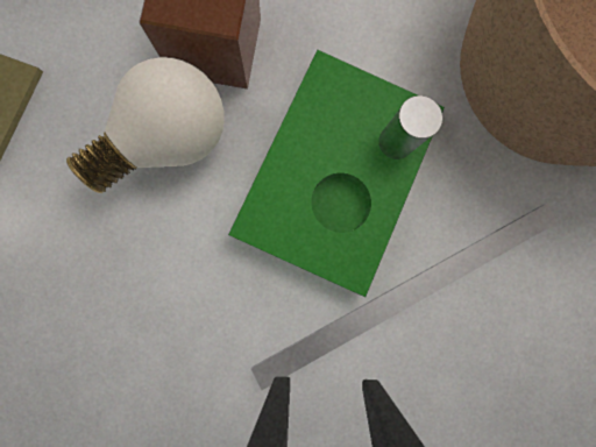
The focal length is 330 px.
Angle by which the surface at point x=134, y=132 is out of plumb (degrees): 52 degrees
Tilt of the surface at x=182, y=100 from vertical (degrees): 61 degrees
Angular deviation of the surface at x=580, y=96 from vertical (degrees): 5 degrees
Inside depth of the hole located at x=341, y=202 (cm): 1.3 cm
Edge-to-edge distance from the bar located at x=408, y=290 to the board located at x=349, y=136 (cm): 0.7 cm
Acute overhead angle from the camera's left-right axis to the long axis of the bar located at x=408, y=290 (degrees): 28 degrees
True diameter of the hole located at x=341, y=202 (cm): 3.7 cm
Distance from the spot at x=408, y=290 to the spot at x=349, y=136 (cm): 10.6 cm
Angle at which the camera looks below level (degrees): 83 degrees
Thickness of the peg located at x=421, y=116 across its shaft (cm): 2.3 cm
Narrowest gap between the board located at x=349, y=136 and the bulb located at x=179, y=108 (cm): 2.9 cm
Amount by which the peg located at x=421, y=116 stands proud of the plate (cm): 3.8 cm
